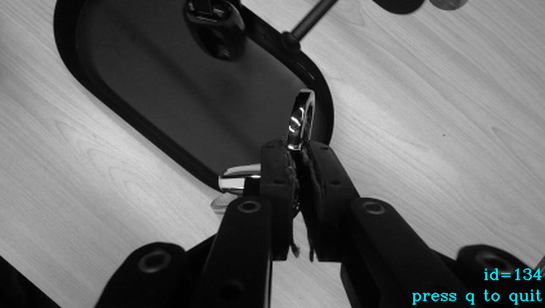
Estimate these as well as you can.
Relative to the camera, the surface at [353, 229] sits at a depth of 7.1 centimetres.
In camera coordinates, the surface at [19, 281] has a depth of 28.7 centimetres.
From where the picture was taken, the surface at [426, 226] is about 28.5 centimetres away.
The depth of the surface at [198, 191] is 28.6 centimetres.
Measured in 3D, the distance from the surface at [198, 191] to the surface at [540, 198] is 35.3 centimetres.
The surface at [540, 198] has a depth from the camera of 28.8 centimetres.
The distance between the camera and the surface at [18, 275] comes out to 28.7 centimetres.
